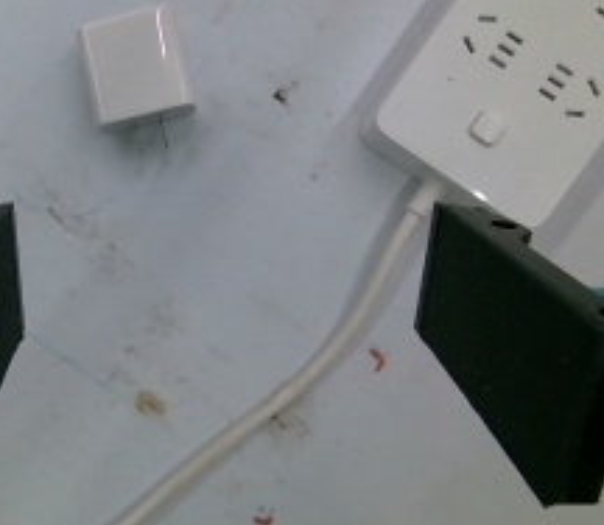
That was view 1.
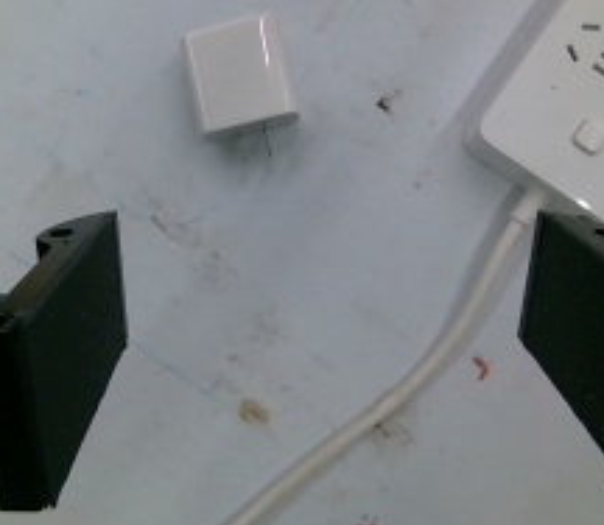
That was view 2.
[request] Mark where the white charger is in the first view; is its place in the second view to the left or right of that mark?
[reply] right
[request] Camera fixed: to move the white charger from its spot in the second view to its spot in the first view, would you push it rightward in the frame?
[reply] no
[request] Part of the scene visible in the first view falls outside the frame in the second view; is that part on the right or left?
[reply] right
